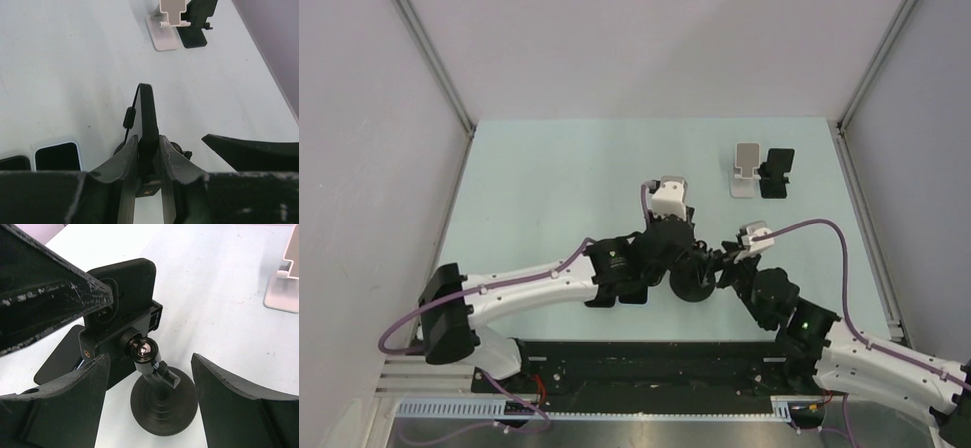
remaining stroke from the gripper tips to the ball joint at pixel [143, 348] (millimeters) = 15
